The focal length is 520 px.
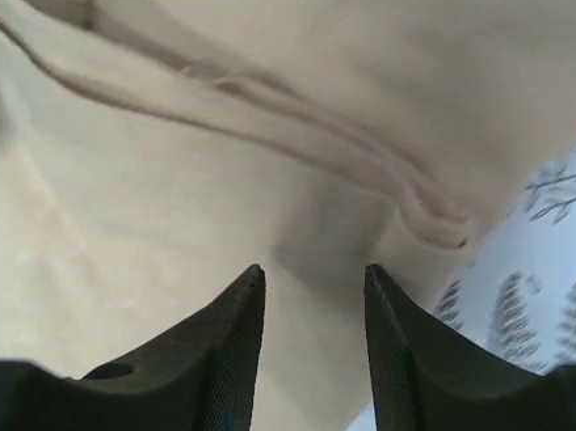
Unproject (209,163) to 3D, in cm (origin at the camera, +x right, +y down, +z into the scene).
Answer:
(-2.3, -1.6, 15.5)

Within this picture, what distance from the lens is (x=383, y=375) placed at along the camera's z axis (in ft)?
0.325

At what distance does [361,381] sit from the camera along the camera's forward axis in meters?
0.165

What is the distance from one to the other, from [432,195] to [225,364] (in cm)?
7.6

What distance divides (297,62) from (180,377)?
0.096 metres

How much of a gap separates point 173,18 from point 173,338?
99 mm

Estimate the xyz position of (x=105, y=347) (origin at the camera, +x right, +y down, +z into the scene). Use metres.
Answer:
(-0.070, 0.051, 0.202)

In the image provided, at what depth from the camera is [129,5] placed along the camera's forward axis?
15.5 centimetres

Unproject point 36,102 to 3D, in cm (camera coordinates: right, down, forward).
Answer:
(-8.1, -3.7, 17.0)

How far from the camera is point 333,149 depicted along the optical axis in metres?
0.140

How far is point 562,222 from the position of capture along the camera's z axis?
13.3 centimetres

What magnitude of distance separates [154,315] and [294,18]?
114mm

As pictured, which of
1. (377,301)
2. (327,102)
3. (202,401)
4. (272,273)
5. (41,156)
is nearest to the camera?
(202,401)

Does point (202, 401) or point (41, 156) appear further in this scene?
point (41, 156)

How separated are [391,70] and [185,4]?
62mm

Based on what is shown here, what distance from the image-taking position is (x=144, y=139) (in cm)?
15.9

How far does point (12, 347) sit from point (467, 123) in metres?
0.203

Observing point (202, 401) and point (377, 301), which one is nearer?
point (202, 401)

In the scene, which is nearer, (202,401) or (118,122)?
(202,401)

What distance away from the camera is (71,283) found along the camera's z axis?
0.199 meters

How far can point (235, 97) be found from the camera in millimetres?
146

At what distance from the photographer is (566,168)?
0.421 feet

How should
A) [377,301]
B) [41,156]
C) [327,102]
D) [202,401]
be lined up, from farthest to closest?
[41,156] → [327,102] → [377,301] → [202,401]
